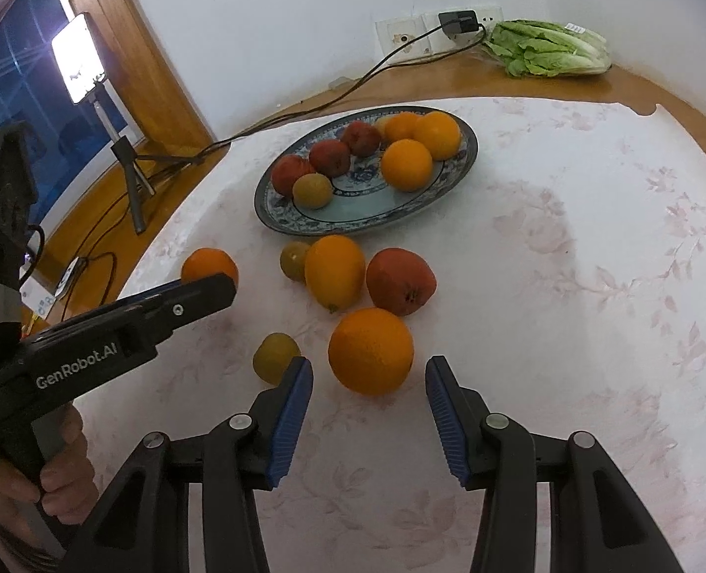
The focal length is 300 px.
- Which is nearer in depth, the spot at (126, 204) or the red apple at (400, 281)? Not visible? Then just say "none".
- the red apple at (400, 281)
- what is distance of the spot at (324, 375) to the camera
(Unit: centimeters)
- 14.2 centimeters
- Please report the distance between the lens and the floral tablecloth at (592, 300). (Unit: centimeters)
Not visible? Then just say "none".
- 11.6 centimeters
